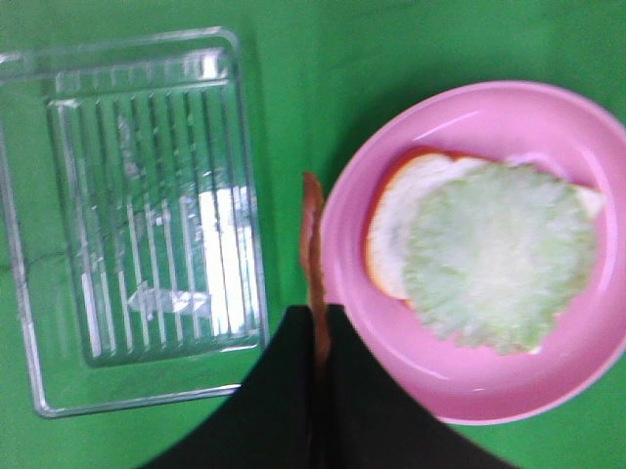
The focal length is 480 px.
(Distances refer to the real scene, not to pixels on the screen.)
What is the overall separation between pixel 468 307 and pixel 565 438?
0.14 meters

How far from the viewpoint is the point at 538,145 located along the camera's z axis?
304 mm

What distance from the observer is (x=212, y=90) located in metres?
0.30

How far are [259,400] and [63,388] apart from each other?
1.003 feet

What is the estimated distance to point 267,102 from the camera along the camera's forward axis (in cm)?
30.3

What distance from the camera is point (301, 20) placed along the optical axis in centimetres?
29.7

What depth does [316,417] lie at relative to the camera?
0.10 m

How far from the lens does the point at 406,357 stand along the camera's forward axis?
0.32m

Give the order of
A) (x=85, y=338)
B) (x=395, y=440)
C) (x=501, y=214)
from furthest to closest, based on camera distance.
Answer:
(x=85, y=338) > (x=501, y=214) > (x=395, y=440)

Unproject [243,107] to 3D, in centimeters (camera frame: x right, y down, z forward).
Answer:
(-4.3, -6.6, 30.2)

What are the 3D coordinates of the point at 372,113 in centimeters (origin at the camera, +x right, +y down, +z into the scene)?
(3.9, -6.3, 30.6)

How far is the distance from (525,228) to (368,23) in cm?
15.7

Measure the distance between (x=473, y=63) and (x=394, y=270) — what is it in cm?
13.8

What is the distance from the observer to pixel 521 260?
29.6cm

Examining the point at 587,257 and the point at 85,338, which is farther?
the point at 85,338

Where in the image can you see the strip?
(311, 239)

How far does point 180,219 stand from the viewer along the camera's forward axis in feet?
1.02

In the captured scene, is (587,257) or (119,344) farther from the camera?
(119,344)
